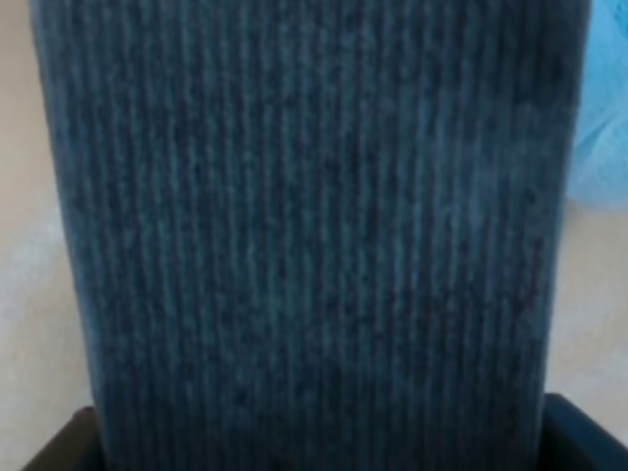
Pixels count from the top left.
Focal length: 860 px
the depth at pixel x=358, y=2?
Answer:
3.3 inches
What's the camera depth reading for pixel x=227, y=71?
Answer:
3.4 inches
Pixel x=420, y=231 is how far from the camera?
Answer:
3.6 inches
